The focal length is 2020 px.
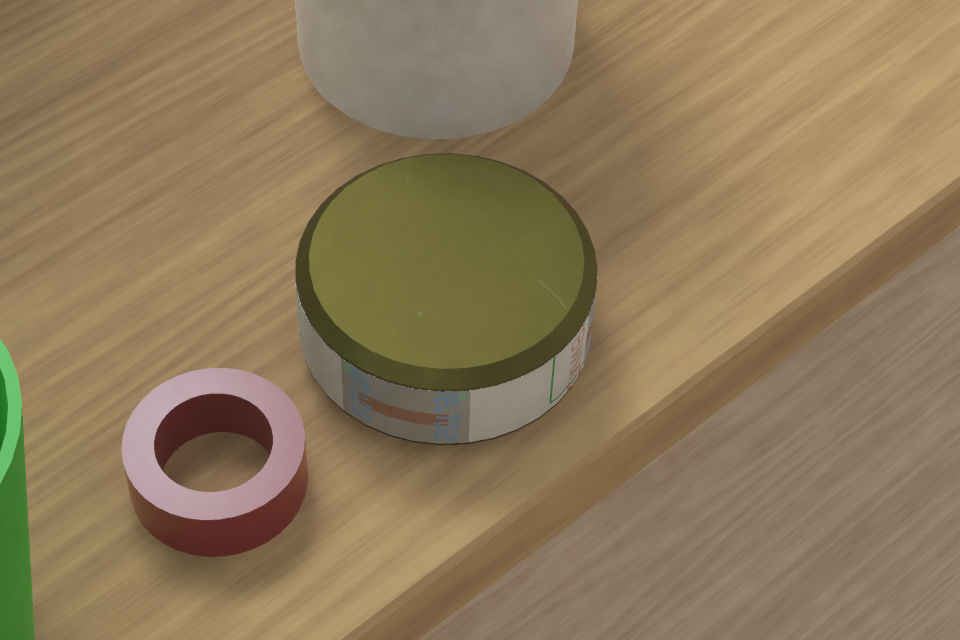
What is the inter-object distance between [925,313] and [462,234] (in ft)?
3.335

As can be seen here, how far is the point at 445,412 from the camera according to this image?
55.0cm

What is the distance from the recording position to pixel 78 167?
627 millimetres

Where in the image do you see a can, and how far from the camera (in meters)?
[445, 298], 0.555 meters

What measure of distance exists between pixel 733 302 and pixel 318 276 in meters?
0.128

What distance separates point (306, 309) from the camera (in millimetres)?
556

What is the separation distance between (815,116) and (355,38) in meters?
0.151

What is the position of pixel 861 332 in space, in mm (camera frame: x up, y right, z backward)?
(-9, 286, -1514)

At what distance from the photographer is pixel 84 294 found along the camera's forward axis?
0.597 m

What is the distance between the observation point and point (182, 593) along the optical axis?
0.537 m

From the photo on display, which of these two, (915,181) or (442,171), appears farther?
(915,181)

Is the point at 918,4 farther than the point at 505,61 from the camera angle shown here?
Yes

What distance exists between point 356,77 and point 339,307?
0.337ft

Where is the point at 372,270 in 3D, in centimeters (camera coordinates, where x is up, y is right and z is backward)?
(1.4, -3.0, -56.0)

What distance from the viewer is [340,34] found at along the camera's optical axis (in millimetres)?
616

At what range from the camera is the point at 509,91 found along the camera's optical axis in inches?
24.79

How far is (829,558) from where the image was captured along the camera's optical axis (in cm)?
139.5

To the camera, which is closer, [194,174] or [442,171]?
[442,171]
